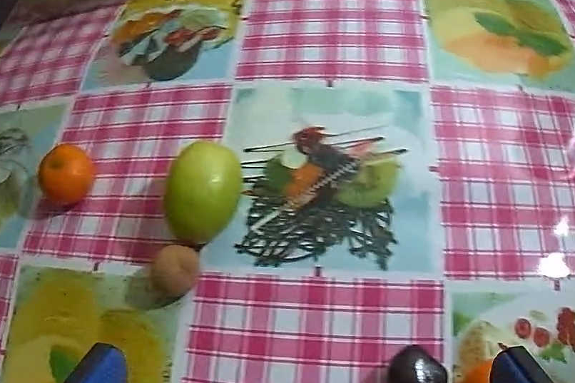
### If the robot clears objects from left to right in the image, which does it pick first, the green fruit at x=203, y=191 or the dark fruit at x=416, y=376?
the green fruit

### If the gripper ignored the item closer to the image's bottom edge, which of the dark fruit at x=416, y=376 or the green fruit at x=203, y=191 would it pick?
the green fruit

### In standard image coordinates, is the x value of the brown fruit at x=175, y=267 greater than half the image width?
no

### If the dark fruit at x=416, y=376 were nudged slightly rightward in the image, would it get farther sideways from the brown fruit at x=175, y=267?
yes

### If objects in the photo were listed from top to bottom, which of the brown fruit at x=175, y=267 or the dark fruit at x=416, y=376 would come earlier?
the brown fruit

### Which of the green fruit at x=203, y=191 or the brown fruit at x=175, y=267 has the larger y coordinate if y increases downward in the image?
the brown fruit

